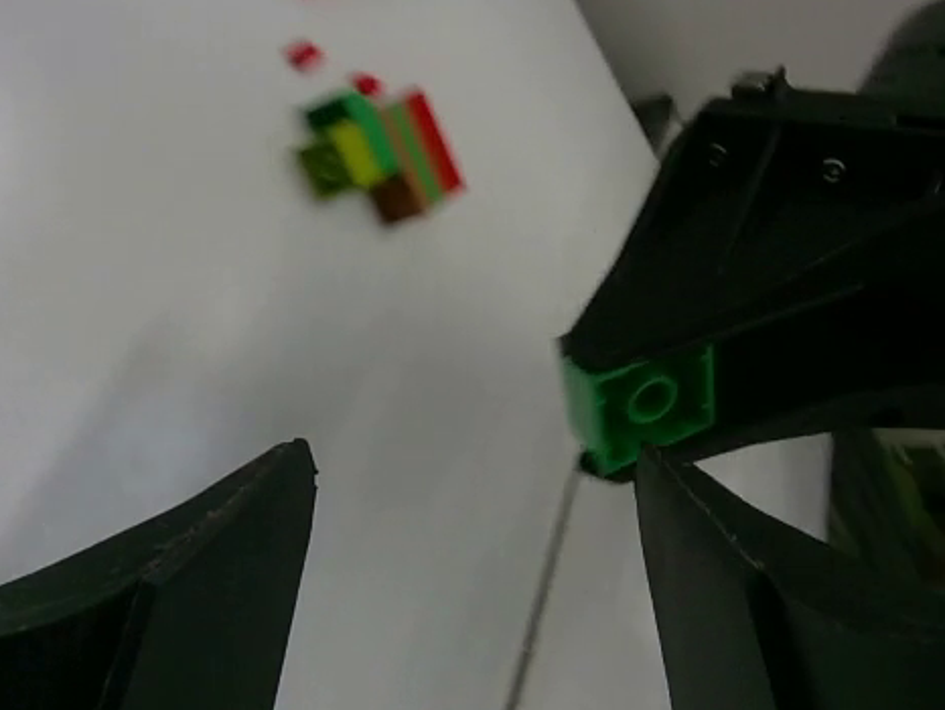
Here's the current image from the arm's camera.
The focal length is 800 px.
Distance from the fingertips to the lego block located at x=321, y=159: 31 centimetres.
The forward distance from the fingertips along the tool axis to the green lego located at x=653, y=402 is 4 centimetres.
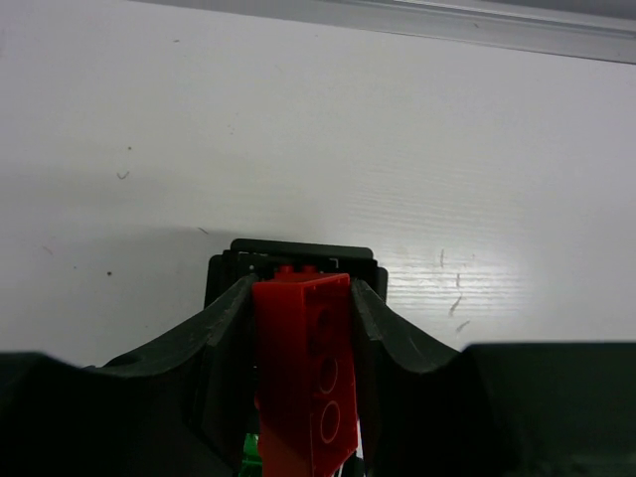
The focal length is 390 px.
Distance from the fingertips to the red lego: 4 centimetres.
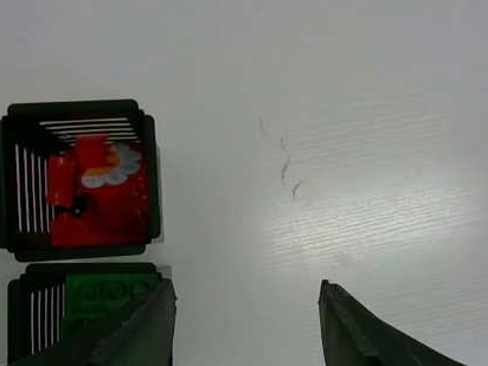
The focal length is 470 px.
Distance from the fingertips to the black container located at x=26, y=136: 20 centimetres.
